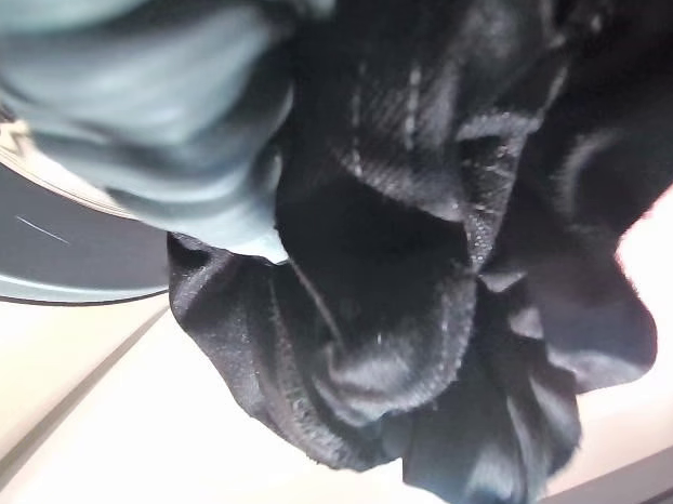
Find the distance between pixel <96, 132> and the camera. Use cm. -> 7.1 centimetres.
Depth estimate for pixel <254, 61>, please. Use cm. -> 7.0 centimetres.
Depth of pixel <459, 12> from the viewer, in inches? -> 2.6 inches.
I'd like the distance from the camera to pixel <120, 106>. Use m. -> 0.066 metres.
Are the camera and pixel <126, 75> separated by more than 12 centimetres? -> Nope.
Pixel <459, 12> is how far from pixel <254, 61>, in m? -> 0.039 metres.
